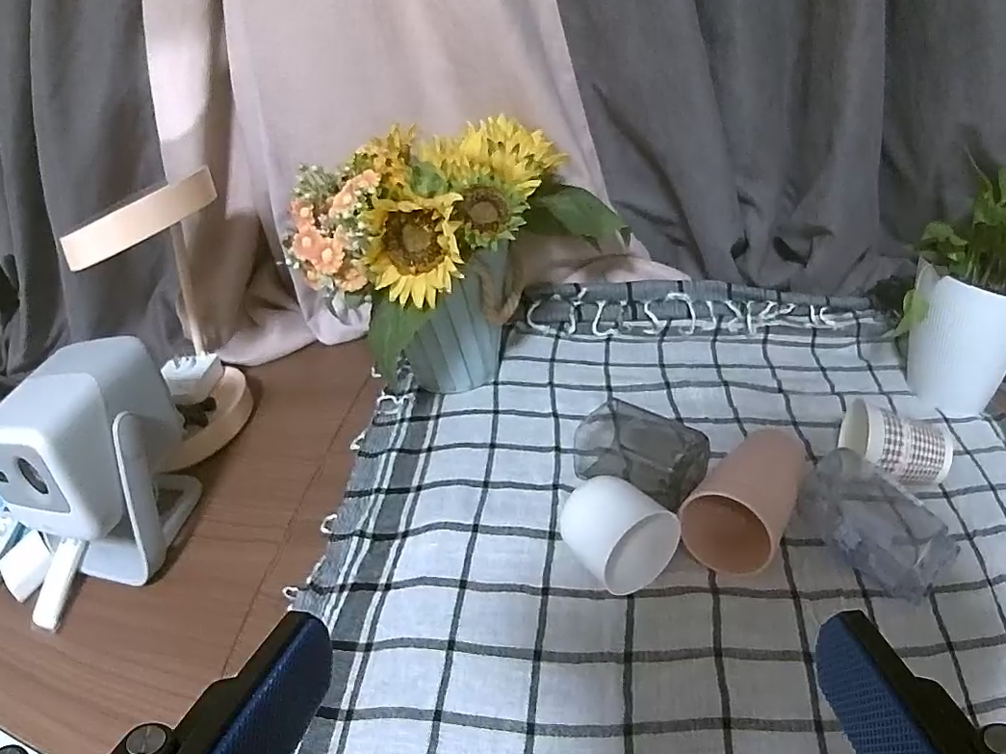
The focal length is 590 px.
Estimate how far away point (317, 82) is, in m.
0.491
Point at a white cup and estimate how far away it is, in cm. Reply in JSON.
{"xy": [620, 532], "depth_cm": 37.0}
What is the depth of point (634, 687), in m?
0.348
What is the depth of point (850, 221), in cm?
57.7
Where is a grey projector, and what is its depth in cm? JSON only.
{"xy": [71, 450], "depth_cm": 32.2}
